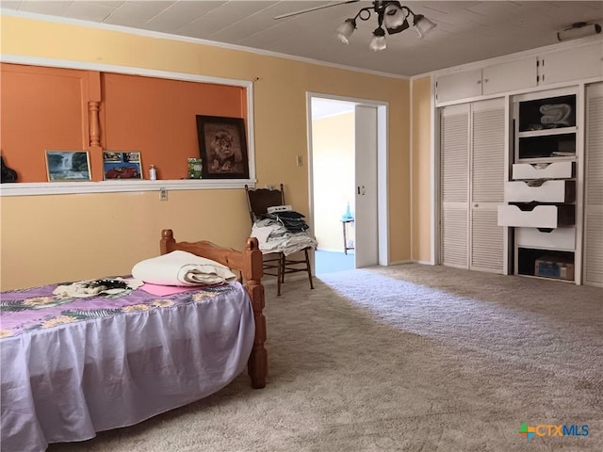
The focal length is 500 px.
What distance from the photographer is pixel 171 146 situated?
4.39 metres

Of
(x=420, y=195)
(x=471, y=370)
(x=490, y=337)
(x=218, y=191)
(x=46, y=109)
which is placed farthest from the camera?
(x=420, y=195)

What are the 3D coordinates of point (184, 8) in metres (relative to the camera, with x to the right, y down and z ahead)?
(-0.86, -1.60, 3.66)

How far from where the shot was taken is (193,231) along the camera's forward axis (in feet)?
14.8

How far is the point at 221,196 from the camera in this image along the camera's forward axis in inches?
183

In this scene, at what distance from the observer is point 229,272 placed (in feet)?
8.44

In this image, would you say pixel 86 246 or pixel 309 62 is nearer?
pixel 86 246

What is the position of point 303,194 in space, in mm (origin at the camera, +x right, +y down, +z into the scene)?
(25, -333, 5258)

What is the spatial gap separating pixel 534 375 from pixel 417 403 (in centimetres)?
74

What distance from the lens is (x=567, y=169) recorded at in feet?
15.3

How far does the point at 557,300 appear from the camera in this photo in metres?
4.09

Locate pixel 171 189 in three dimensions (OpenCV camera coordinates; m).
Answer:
(-1.13, -0.32, 4.34)

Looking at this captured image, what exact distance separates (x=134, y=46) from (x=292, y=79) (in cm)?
161

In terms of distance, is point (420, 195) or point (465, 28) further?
point (420, 195)

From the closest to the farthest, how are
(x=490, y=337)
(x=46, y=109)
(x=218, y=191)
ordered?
(x=490, y=337) < (x=46, y=109) < (x=218, y=191)

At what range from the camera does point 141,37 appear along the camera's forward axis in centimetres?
414

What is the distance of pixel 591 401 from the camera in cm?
226

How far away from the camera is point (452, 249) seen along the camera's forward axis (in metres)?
5.86

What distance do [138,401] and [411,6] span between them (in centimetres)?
323

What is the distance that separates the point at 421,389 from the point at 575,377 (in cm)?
81

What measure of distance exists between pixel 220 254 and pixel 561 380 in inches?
73.2

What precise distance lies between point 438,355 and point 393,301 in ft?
4.32

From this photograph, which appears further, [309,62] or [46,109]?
[309,62]
